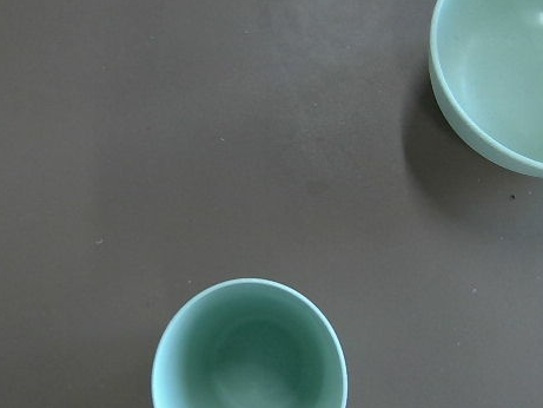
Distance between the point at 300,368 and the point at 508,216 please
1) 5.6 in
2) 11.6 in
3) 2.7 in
1
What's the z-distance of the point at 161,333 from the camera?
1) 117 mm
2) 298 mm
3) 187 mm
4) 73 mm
2
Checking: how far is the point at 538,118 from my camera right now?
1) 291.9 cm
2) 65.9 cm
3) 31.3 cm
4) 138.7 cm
3
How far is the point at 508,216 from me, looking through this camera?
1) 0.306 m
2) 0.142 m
1
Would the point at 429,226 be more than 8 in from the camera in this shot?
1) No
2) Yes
2
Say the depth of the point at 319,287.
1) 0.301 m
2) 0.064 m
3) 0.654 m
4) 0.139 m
1
